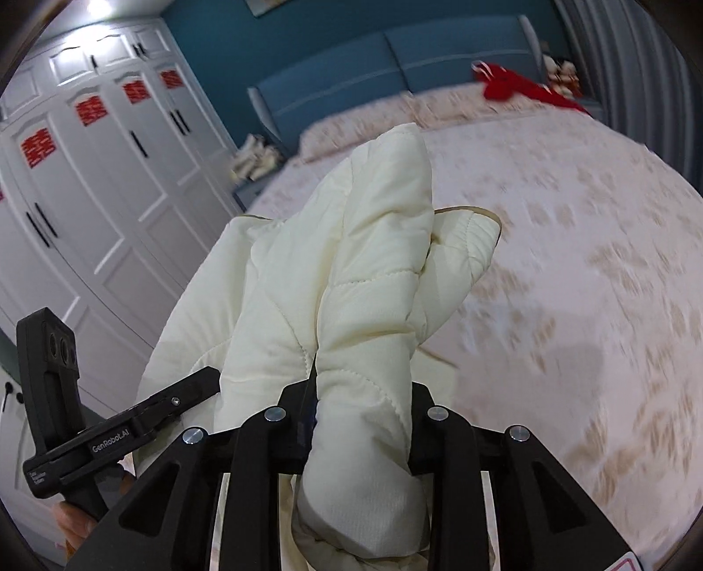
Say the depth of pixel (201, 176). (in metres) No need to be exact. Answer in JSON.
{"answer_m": 1.57}

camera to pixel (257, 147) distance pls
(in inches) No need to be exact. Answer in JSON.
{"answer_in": 67}

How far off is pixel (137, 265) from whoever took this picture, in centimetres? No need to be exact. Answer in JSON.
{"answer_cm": 109}

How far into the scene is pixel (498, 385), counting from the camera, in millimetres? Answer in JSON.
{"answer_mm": 281}

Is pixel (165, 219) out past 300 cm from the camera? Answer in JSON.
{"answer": false}

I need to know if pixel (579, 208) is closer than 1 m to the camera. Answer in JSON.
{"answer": true}

